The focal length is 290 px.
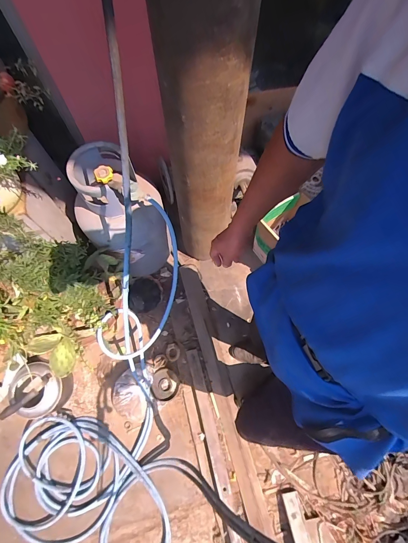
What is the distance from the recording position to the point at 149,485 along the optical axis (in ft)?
3.655

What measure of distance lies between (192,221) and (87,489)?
44.14 inches

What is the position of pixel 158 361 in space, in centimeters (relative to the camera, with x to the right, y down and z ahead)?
(-20.2, 40.0, 128.1)

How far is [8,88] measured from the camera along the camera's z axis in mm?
606

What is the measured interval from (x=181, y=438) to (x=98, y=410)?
1.221ft

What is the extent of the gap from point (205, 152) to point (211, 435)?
106.8 cm

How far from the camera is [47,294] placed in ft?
3.054

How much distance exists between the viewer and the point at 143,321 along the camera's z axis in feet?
4.441

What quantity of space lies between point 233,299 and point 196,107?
0.913 m

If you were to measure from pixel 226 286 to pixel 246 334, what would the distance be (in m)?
0.236

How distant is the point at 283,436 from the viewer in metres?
0.591

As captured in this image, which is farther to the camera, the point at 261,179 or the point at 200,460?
the point at 200,460

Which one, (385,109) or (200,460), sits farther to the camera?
(200,460)

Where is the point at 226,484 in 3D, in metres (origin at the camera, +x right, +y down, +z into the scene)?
(0.088, 0.824, 1.114)

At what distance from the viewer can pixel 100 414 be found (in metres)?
1.230

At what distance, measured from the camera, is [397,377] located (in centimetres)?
26.9

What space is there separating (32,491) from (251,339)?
1067 millimetres

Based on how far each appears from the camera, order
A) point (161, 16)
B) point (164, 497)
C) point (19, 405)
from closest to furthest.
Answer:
point (161, 16)
point (19, 405)
point (164, 497)

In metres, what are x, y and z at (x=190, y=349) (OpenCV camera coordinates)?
(-0.061, 0.348, 1.289)

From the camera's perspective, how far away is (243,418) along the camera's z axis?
28.33 inches

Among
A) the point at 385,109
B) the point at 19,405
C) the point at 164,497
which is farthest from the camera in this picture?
the point at 164,497

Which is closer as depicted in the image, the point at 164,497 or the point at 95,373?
the point at 164,497

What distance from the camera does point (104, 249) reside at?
100.5cm
